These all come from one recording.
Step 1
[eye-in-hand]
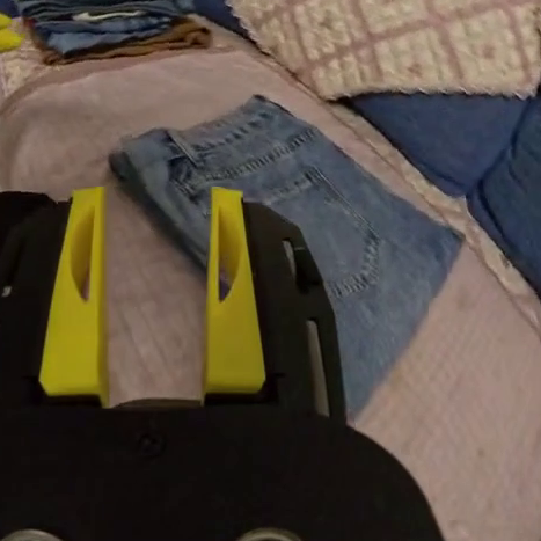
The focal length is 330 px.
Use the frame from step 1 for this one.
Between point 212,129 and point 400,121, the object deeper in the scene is point 400,121.
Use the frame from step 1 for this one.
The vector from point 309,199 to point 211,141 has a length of 0.213 m.
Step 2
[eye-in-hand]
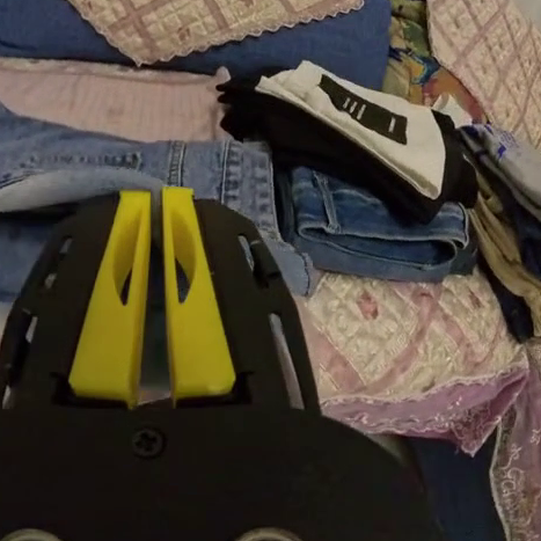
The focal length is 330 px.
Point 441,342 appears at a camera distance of 0.580 m.
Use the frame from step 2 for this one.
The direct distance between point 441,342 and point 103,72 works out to 1.050 m.
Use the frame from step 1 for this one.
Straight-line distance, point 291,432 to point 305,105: 0.918 m.
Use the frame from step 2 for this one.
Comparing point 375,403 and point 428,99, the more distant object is point 428,99.
